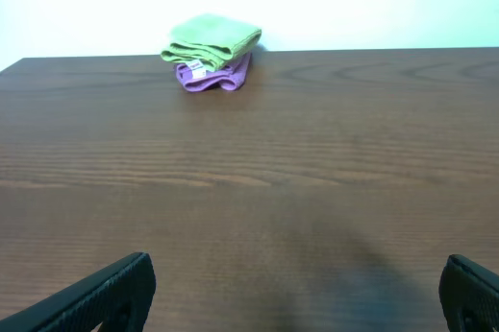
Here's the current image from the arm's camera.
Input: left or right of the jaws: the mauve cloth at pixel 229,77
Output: Left
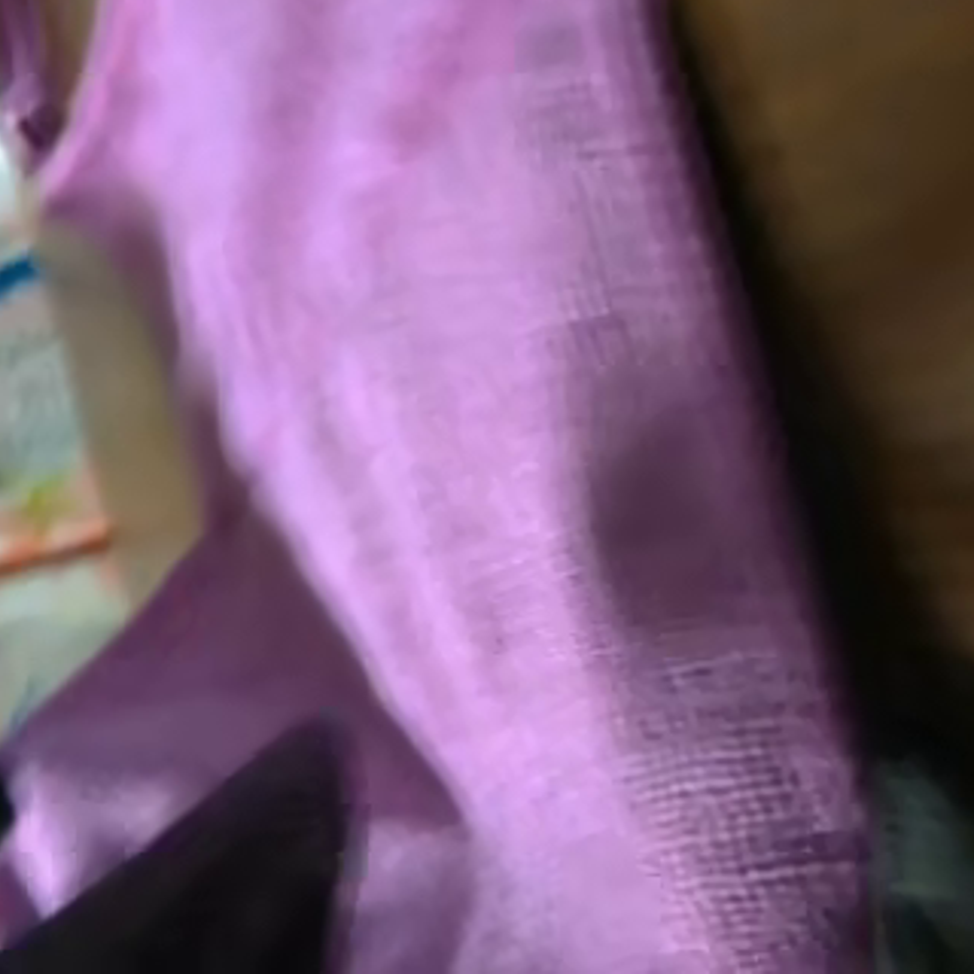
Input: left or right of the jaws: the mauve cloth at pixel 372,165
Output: Left
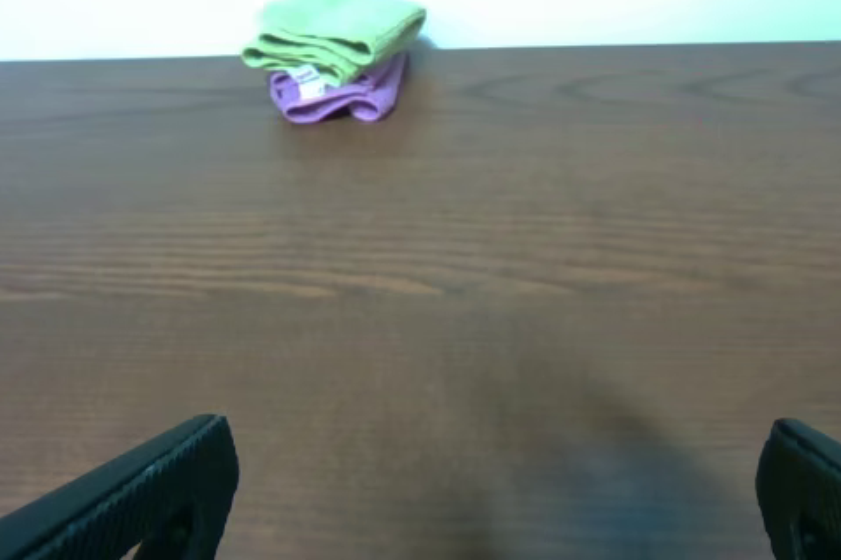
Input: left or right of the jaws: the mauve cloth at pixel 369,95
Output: Left
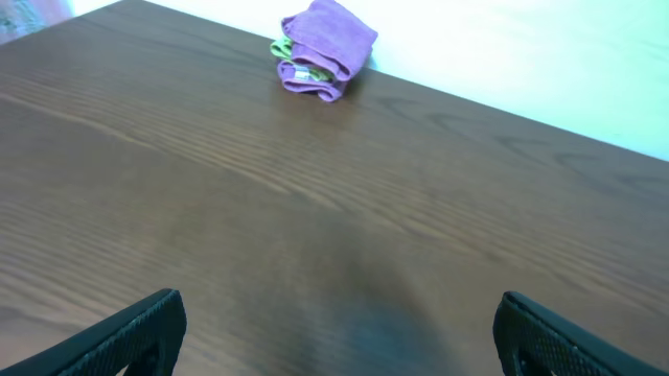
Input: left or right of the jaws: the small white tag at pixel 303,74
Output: Left
